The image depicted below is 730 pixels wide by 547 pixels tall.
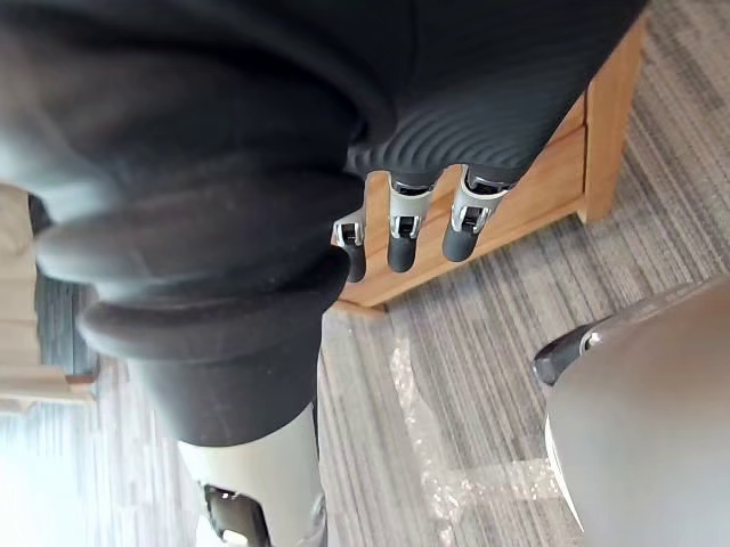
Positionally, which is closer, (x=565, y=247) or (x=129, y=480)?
(x=565, y=247)

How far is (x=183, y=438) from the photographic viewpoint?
70mm

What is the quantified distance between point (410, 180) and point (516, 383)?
0.61 m

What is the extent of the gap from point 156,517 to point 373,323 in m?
0.86

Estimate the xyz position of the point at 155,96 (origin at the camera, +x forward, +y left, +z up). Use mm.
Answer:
(38, 22, 21)

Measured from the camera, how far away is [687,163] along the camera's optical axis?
20.68 inches

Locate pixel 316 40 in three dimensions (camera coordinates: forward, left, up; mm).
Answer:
(44, 5, 32)

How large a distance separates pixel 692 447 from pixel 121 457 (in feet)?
4.53

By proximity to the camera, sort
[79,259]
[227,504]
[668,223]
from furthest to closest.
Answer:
[668,223]
[227,504]
[79,259]

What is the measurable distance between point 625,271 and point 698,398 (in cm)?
58.0

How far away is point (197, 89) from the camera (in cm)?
3.9

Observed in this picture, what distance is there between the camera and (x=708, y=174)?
1.685 ft

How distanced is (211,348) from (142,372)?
0.059 feet

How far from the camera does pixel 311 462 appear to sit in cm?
8.6

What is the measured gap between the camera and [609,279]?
1.867 feet

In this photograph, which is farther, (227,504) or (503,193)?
(503,193)

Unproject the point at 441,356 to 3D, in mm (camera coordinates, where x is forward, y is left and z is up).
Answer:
(702, -174, -137)

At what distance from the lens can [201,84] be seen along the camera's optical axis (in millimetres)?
39

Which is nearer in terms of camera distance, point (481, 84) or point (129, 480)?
point (481, 84)

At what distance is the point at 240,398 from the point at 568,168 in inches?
19.93

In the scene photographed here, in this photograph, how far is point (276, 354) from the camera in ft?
0.21

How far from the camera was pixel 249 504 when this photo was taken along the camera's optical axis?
76 millimetres

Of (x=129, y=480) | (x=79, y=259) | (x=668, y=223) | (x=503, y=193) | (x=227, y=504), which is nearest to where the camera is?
(x=79, y=259)
